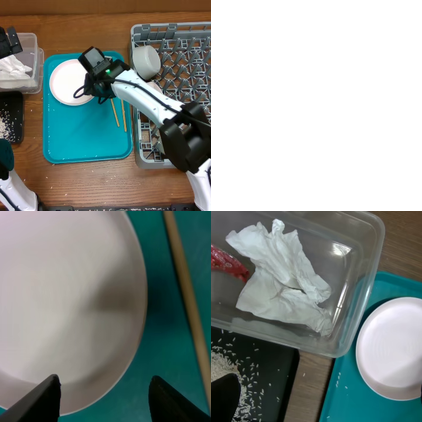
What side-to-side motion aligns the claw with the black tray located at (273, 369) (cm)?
left: 10.0 centimeters
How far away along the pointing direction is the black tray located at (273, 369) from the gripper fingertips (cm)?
18.4 centimeters
